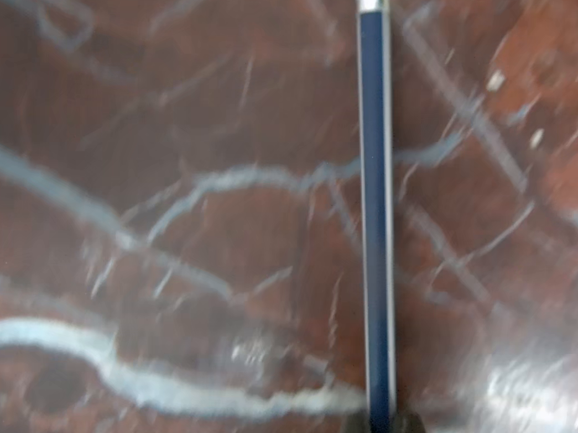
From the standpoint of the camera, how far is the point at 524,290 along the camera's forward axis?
8.0cm

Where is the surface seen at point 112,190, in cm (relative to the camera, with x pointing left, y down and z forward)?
(4.0, -0.6, 10.2)

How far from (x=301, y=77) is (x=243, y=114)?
0.016 m

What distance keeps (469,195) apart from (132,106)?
8.0 cm

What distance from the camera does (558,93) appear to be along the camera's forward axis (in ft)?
0.237

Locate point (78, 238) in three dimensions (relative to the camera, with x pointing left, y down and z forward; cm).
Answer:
(4.9, 0.5, 10.6)

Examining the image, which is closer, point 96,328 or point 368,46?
point 368,46

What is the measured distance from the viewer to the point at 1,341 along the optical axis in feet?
0.381

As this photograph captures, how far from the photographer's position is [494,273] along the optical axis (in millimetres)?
81

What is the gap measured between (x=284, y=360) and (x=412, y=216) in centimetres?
4.8

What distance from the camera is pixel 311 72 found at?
0.283 feet

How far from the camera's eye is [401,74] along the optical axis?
0.266 ft

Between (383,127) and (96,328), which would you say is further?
(96,328)

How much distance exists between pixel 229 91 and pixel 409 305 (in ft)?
0.209

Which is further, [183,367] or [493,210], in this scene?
[183,367]

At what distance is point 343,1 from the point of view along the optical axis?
3.24 inches

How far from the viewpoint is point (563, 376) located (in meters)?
0.080

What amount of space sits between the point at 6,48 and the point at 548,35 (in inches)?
4.79

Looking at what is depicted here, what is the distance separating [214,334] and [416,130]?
69mm

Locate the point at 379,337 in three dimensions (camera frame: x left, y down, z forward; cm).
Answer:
(-2.3, 2.8, 8.9)

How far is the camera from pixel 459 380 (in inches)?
3.44
